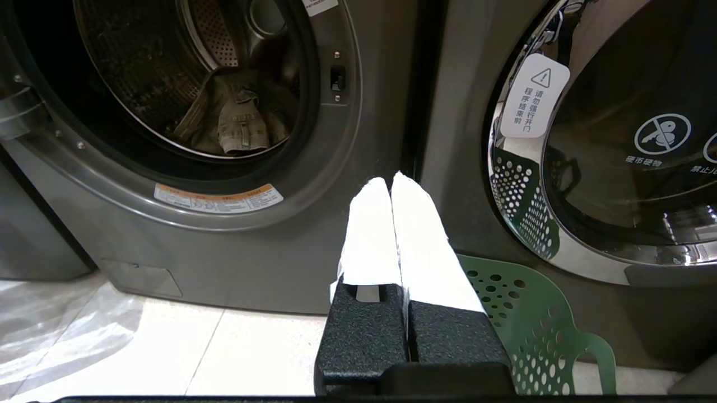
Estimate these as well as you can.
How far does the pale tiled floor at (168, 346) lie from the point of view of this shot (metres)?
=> 0.79 m.
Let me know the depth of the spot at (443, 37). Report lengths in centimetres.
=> 41 cm.
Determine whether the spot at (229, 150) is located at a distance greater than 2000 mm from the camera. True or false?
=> False.
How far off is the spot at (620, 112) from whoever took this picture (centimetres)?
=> 41 cm.
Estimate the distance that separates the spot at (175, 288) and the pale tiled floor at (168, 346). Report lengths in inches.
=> 5 in.
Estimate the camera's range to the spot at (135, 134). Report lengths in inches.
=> 26 in.
